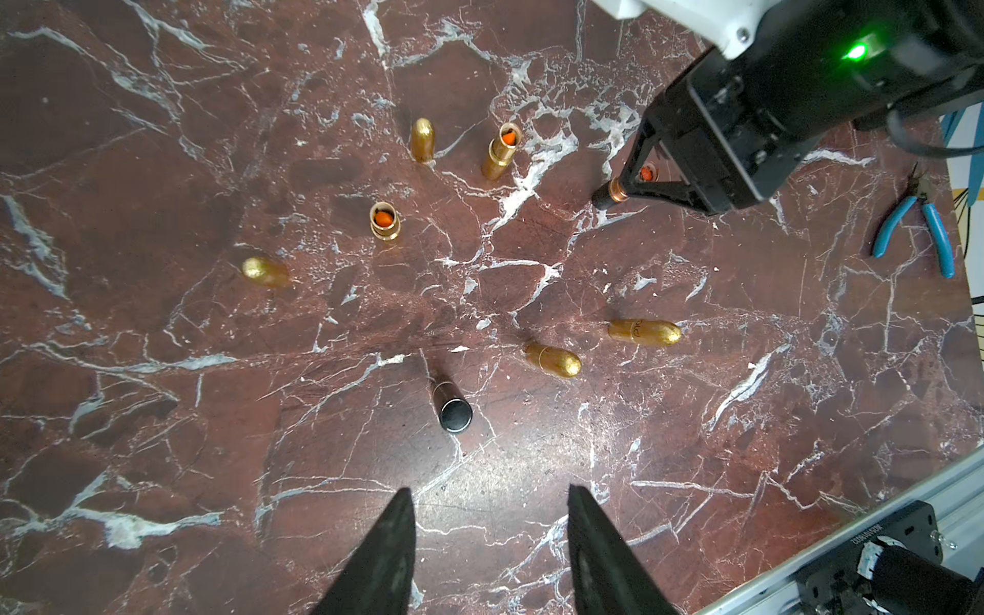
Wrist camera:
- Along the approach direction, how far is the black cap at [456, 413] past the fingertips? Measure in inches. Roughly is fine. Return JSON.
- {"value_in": 4}
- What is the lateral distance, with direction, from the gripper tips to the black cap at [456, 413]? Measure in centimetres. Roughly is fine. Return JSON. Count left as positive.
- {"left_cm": 2}
